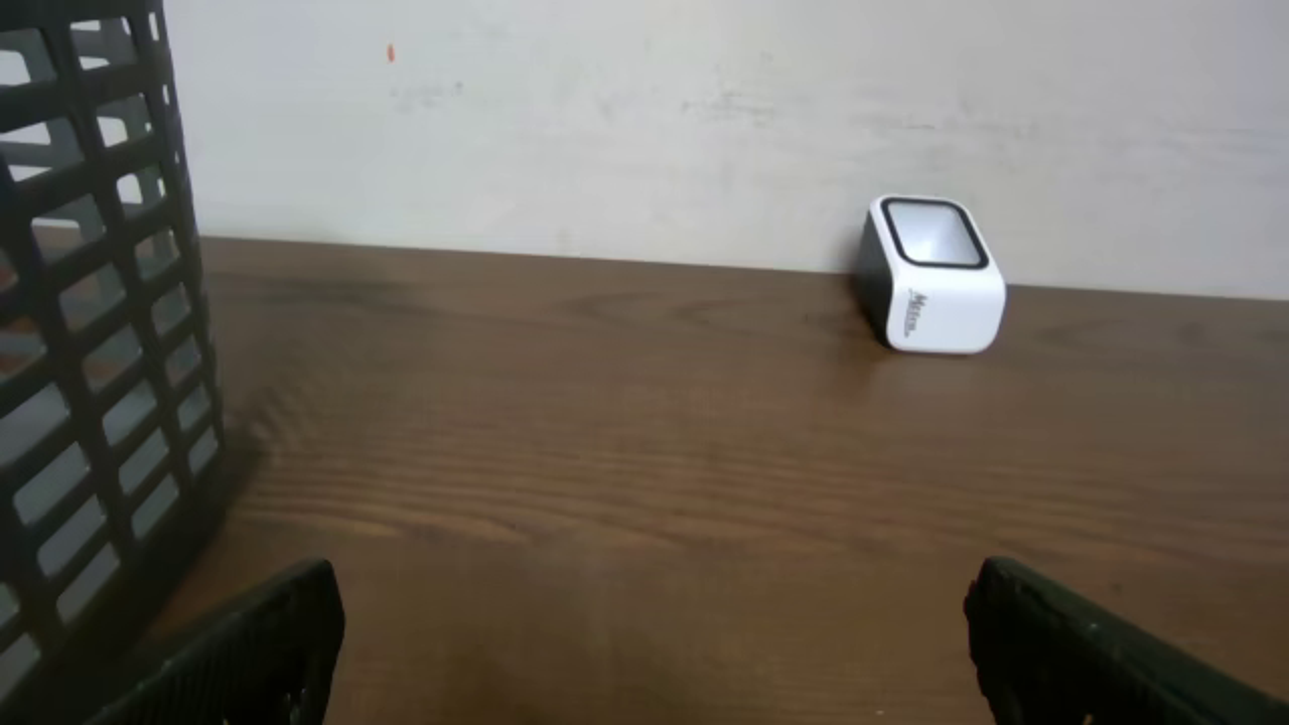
For the scanner, is its width over 0.3 m? Yes or no? No.
Need depth of the scanner from the camera. 0.475 m.
